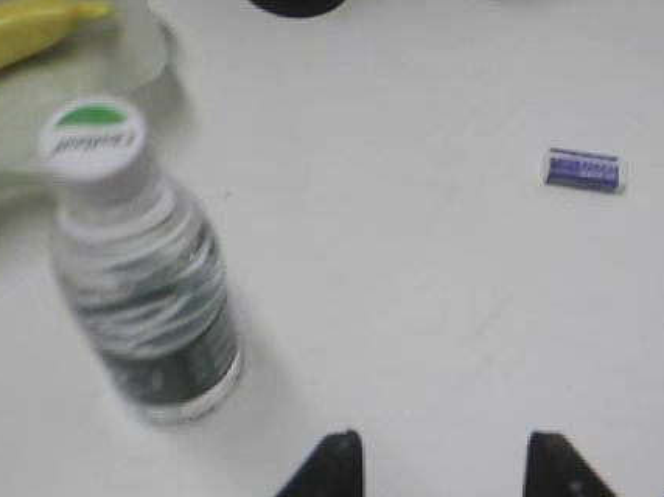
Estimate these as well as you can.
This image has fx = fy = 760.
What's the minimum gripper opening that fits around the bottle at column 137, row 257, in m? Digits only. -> 0.05
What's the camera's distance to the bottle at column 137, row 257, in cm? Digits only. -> 25
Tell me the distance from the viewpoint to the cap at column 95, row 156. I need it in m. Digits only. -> 0.23
